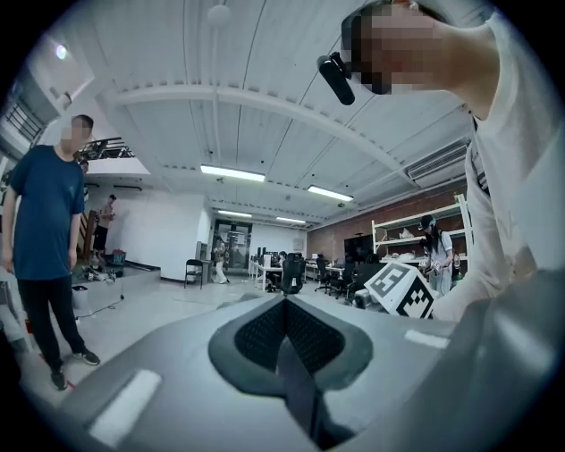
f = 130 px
Report the depth value at the spot at pixel (315, 286).
A: 4.75 metres
B: 7.68 metres
C: 2.94 metres
A: 4.75 metres
Camera-wise, the spot at pixel (273, 207) or the spot at pixel (383, 136), which is closer?
A: the spot at pixel (273, 207)
B: the spot at pixel (383, 136)
B: the spot at pixel (383, 136)
Need to know if the spot at pixel (253, 271) is further from the camera than the spot at pixel (341, 134).
A: Yes
B: No
A: Yes
